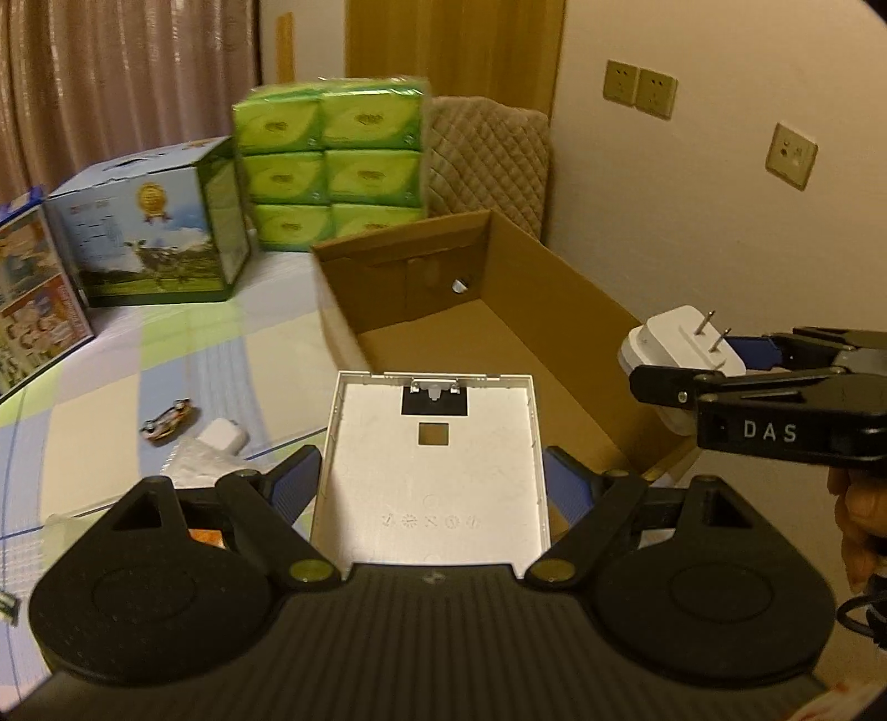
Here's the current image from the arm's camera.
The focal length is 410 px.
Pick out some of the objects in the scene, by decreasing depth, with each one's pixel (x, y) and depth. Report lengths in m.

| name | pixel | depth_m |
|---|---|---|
| beige quilted chair | [485, 153] | 0.748 |
| green tissue pack | [280, 227] | 0.575 |
| green tissue pack | [348, 219] | 0.560 |
| brown cardboard box | [472, 293] | 0.521 |
| green tissue pack | [293, 178] | 0.518 |
| green tissue pack | [385, 177] | 0.511 |
| green tissue pack | [273, 118] | 0.457 |
| green tissue pack | [387, 113] | 0.450 |
| blue green milk carton box | [163, 225] | 0.420 |
| toy car | [162, 427] | 0.337 |

